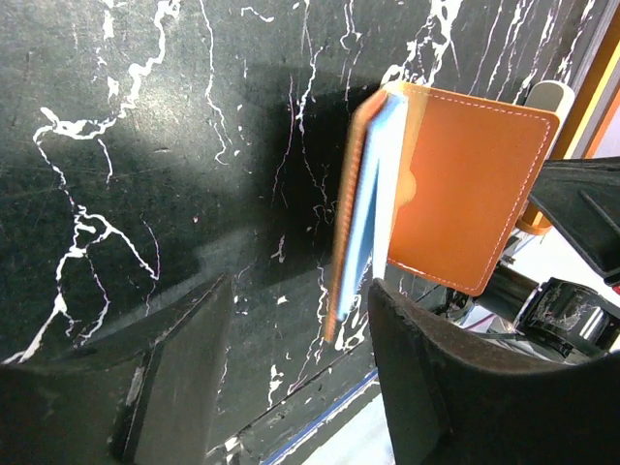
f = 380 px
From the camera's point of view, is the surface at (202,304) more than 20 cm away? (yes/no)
no

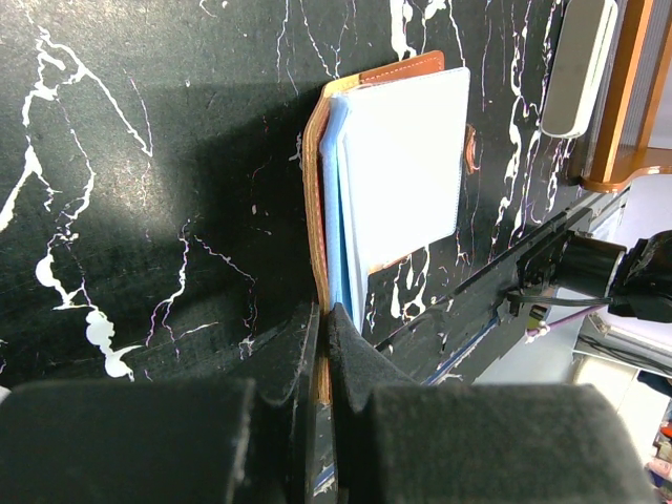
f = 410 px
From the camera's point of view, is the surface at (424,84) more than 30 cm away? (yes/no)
no

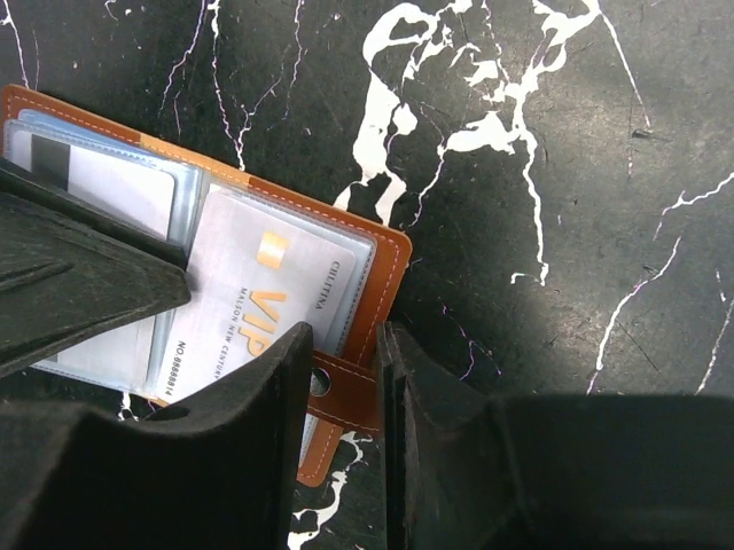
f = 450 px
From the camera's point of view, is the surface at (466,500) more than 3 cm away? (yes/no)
yes

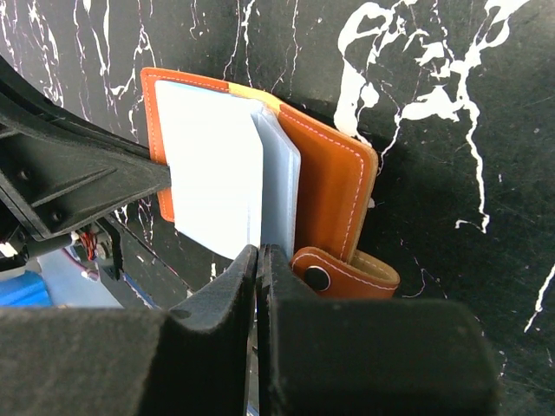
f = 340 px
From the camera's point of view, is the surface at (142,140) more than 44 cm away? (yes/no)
no

